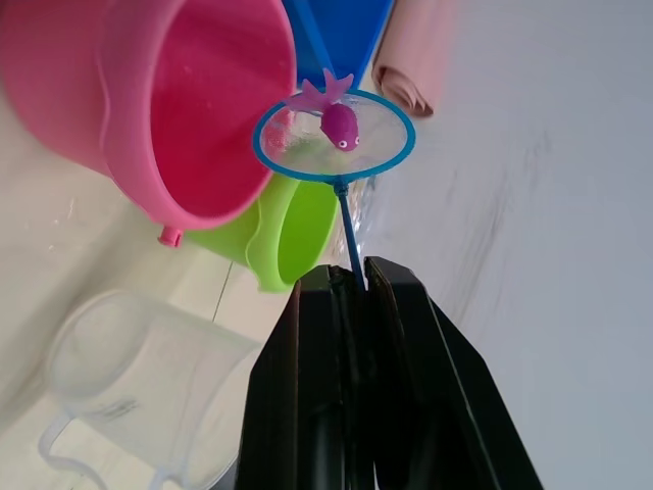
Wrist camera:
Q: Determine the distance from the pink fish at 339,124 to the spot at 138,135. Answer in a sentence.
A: The direct distance between the pink fish at 339,124 and the spot at 138,135 works out to 8.3 cm.
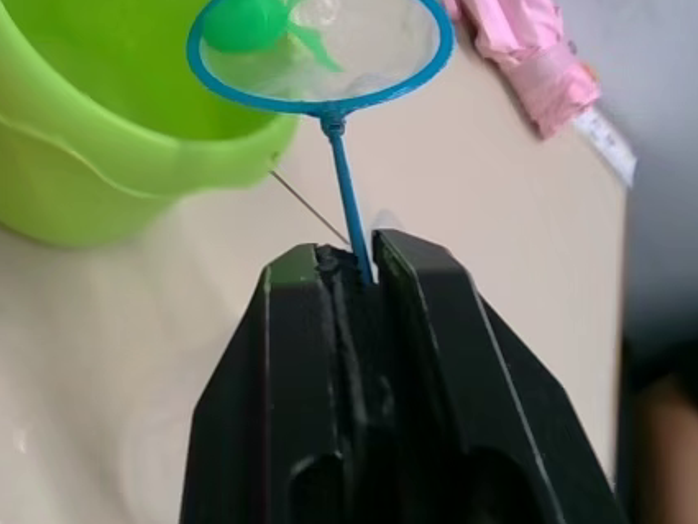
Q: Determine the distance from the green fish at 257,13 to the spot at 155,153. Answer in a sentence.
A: The direct distance between the green fish at 257,13 and the spot at 155,153 works out to 5.5 cm.
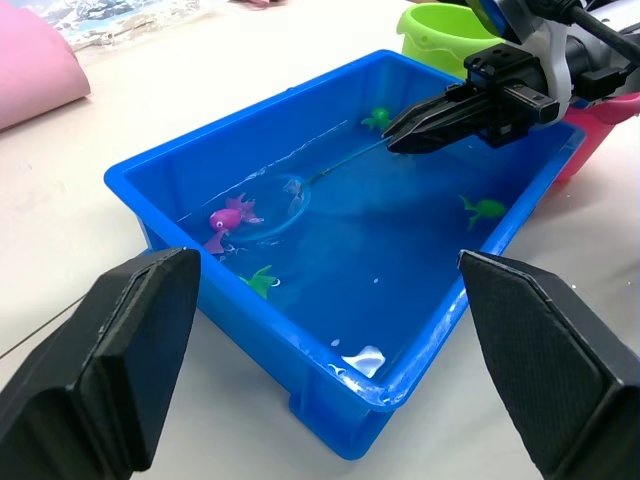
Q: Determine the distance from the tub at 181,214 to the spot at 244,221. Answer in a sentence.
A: The direct distance between the tub at 181,214 and the spot at 244,221 works out to 4.3 cm.
